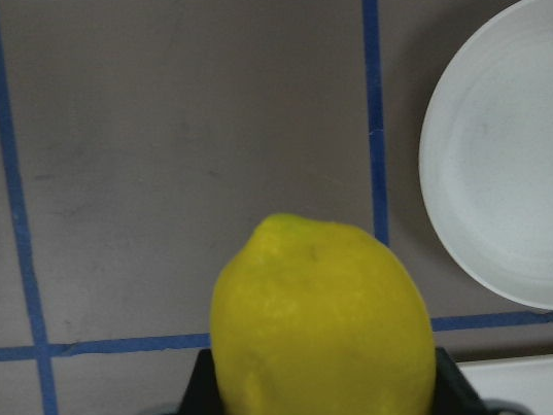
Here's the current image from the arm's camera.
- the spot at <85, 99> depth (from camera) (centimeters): 30.6
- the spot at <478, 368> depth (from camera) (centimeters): 33.5
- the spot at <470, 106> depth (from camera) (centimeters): 30.4
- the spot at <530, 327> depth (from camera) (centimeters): 33.5
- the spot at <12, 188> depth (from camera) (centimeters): 31.5
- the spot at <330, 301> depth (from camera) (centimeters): 11.5
